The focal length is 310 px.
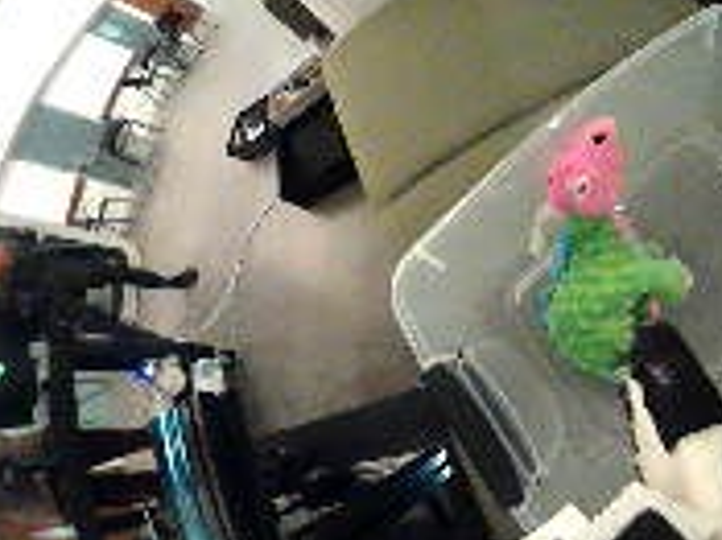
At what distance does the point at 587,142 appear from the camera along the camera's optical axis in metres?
0.189

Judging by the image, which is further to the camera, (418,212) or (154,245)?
(154,245)

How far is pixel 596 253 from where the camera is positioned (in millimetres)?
229

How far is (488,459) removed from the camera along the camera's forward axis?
180mm

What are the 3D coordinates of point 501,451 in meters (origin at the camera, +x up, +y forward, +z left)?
(-0.128, 0.182, -0.097)

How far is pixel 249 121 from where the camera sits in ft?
5.781

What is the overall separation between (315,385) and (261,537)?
992mm

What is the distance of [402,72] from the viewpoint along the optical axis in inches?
23.12

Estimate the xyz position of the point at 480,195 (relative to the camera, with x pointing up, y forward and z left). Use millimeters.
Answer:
(60, 228, -90)

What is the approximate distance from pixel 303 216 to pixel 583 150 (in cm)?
132.1

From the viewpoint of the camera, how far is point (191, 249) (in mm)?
2168

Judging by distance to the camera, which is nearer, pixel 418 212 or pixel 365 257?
pixel 418 212

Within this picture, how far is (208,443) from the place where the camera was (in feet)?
0.821

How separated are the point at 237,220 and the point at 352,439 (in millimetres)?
1547

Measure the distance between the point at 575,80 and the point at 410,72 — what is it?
319mm

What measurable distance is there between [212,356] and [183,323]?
93.5cm

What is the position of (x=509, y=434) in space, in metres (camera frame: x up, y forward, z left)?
(-0.128, 0.202, -0.114)

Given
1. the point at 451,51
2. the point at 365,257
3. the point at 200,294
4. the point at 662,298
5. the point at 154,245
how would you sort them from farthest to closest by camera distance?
the point at 154,245 → the point at 200,294 → the point at 365,257 → the point at 451,51 → the point at 662,298

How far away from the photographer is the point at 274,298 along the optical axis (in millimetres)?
1438

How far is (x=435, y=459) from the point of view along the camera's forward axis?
41.8 centimetres

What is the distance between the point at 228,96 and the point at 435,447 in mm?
3146

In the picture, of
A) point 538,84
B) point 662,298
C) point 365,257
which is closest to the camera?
point 662,298
